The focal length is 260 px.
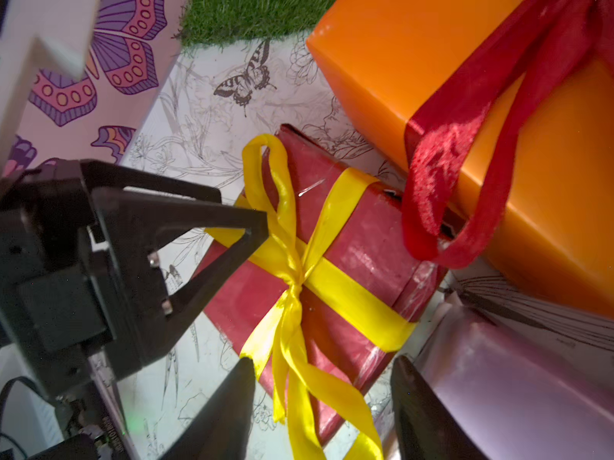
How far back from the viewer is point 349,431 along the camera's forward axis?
0.677 ft

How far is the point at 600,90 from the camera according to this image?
0.256 ft

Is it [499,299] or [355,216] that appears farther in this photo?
[499,299]

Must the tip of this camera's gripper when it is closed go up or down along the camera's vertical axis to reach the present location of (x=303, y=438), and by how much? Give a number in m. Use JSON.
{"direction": "down", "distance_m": 0.055}

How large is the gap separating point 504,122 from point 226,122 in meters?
0.290

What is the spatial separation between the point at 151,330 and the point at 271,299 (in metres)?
0.072

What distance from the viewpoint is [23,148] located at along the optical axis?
14.74 inches

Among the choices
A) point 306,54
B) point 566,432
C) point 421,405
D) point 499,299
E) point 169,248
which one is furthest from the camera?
point 169,248

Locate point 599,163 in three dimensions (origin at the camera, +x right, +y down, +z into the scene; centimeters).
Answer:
(9.3, -2.0, 7.6)

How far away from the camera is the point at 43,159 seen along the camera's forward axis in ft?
1.301

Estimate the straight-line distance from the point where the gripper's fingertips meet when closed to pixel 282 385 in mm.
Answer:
54

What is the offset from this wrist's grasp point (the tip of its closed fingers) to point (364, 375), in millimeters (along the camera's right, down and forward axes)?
(25, 23, 42)

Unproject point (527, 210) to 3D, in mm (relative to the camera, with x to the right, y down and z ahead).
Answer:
(76, -6, 85)

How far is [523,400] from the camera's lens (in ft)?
0.340

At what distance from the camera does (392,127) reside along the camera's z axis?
0.404 ft

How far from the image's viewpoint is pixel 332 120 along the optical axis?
0.249 metres

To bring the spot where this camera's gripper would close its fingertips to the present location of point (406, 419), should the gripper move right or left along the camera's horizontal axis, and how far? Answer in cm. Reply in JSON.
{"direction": "right", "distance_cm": 2.5}

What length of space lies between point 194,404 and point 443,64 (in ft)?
1.116

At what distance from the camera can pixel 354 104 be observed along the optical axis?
0.152 metres

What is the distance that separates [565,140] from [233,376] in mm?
131

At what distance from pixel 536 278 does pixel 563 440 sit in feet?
0.196

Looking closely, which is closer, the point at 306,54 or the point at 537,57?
the point at 537,57

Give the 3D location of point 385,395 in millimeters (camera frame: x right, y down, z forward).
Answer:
(61, 119, 199)

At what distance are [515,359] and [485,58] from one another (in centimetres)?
11.5

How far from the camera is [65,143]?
1.321 feet

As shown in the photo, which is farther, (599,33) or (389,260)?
(389,260)

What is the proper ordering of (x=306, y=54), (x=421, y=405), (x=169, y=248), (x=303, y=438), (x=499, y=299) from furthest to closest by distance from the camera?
1. (x=169, y=248)
2. (x=306, y=54)
3. (x=499, y=299)
4. (x=303, y=438)
5. (x=421, y=405)
